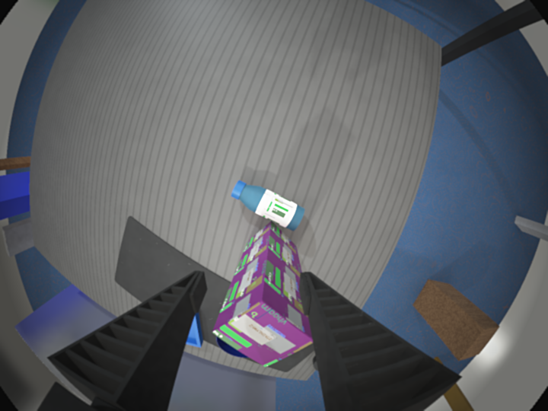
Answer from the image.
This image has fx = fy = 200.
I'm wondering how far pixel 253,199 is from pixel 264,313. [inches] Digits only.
7.7
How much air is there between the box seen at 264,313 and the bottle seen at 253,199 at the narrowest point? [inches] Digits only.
0.2
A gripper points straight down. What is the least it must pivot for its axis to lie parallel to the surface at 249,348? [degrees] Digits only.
90
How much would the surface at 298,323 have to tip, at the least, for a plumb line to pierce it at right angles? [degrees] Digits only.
89
